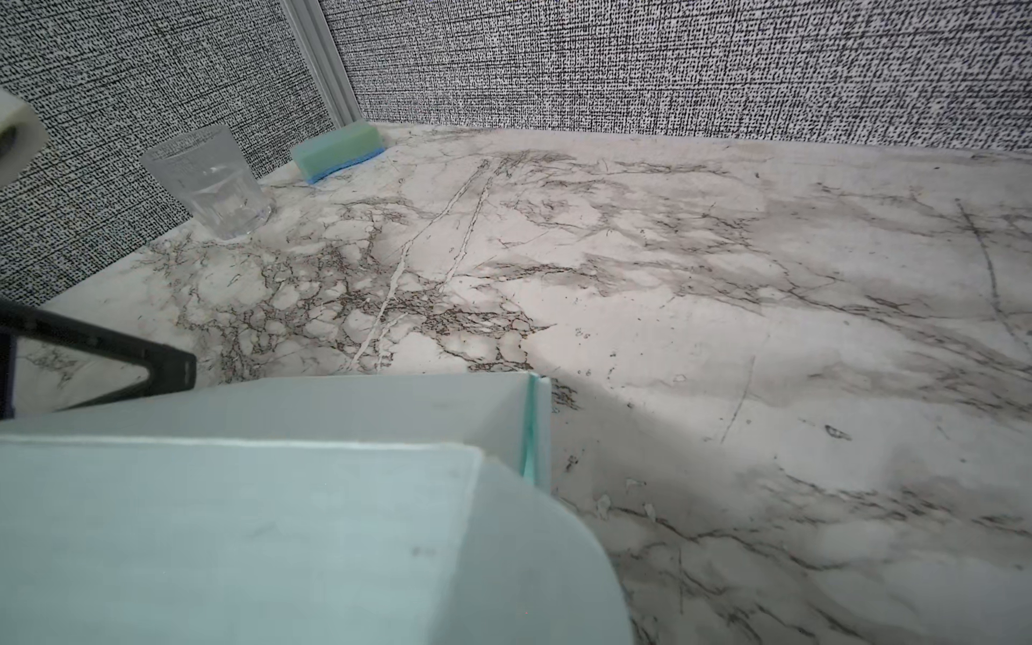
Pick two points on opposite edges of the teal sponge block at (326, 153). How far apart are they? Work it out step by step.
Physical span ≈ 10.9 cm
Edges: (298, 166), (377, 131)
Span in pixels = sqrt((377 - 298)^2 + (166 - 131)^2) = 86 px
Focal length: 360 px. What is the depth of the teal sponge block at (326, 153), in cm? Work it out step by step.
Distance = focal length * physical span / span in pixels = 360 * 10.9 / 86 = 45.6 cm
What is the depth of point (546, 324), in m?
0.233
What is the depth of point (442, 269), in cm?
29.5
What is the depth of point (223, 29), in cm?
51.1
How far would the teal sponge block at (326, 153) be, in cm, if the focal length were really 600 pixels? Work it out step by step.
Distance = focal length * physical span / span in pixels = 600 * 10.9 / 86 = 76.0 cm
